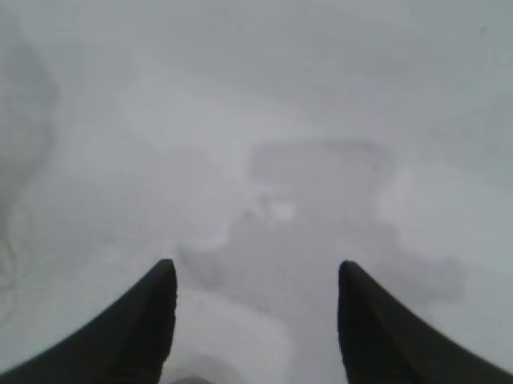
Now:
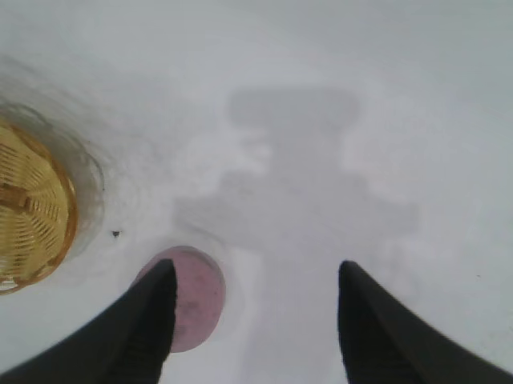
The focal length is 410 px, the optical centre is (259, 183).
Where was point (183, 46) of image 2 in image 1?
[185, 152]
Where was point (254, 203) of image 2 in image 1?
[271, 322]
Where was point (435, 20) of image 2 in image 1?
[460, 104]
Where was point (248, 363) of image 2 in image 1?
out of view
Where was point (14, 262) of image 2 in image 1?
out of view
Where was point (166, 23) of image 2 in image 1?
[166, 129]
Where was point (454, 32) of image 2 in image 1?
[483, 116]
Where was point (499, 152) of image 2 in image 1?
out of view
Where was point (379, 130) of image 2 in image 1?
[410, 229]
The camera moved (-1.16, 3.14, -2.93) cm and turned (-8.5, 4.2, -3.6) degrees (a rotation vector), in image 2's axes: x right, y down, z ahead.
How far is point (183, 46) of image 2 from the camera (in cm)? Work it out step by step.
Match in image 1: (185, 152)
Lens distortion: small
Without the rotation = (185, 152) rotated by (8.5, -4.2, 3.6) degrees = (155, 83)
Disparity in y = 83 - 46 = 37 px
Pixels from centre = 83 - 183 = -100 px
Depth = (focal length · move down - pixels from centre · move ahead) / disparity = (410 · 3.14 - (-100) · (-2.93)) / 37 = (1287.4 - 293) / 37 = 994.4 / 37 = 26.9 cm
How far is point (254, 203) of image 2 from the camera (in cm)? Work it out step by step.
Match in image 1: (271, 322)
Lens distortion: small
Without the rotation = (271, 322) rotated by (8.5, -4.2, 3.6) degrees = (234, 257)
Disparity in y = 257 - 203 = 54 px
Pixels from centre = 257 - 183 = 74 px
Depth = (focal length · move down - pixels from centre · move ahead) / disparity = (410 · 3.14 - 74 · (-2.93)) / 54 = (1287.4 - (-216.82)) / 54 = 1504.22 / 54 = 27.9 cm
